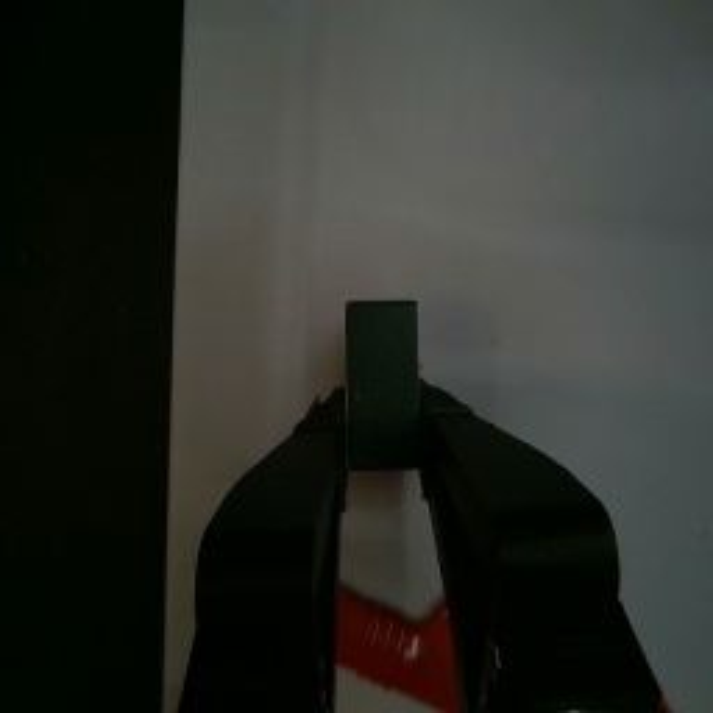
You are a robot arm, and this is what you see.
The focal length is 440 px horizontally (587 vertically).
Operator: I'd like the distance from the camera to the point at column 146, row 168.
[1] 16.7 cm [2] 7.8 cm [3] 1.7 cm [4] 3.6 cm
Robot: 1
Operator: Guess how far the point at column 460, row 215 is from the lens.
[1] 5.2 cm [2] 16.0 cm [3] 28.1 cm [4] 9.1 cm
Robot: 2
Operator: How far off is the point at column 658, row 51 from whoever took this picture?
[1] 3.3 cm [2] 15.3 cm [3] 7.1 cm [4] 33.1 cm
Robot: 2
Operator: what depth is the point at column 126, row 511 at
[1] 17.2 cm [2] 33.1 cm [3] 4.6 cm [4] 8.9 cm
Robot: 1
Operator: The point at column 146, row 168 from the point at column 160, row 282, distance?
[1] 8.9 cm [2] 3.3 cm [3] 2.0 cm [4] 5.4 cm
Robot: 2
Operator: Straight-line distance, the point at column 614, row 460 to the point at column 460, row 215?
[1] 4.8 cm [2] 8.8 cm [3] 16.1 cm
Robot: 2
